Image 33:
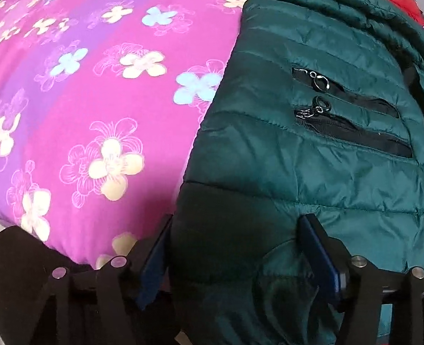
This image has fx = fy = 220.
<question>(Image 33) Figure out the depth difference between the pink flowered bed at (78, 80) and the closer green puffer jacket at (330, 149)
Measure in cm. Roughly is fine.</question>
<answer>4 centimeters</answer>
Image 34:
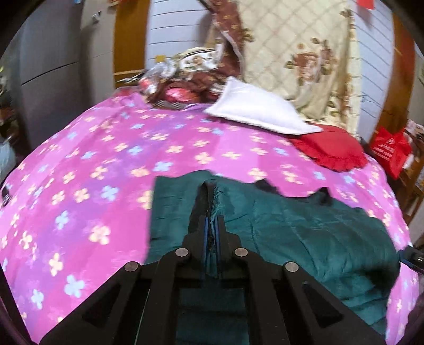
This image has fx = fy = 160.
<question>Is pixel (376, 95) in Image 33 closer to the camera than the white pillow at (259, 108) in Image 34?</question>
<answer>yes</answer>
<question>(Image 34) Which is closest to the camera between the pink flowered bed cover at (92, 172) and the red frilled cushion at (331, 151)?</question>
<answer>the pink flowered bed cover</answer>
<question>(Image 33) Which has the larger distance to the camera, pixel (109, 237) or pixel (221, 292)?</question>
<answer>pixel (109, 237)</answer>
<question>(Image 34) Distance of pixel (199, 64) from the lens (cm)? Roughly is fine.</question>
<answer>70 centimeters</answer>
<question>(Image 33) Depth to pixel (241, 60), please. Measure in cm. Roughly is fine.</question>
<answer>13 centimeters</answer>
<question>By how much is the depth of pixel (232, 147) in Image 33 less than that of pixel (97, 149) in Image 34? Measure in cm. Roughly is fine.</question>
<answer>27 centimeters</answer>
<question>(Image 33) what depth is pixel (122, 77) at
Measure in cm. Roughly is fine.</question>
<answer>16 centimeters</answer>
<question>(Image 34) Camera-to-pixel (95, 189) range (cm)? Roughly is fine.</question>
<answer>27 centimeters</answer>
